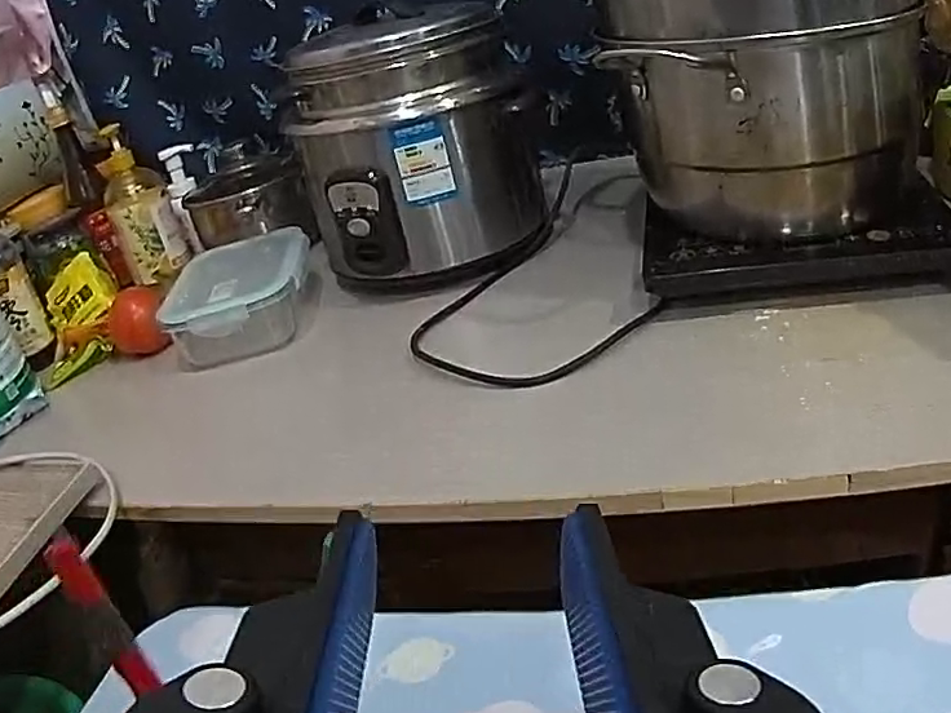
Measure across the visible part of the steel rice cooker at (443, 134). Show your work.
True size ≈ 24.1 cm
Opposite edges: (306, 184), (536, 101)
Apparent size = sqrt((536 - 306)^2 + (184 - 101)^2) = 245 px
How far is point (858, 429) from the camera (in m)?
0.465
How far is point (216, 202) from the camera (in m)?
0.964
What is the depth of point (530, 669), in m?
0.412
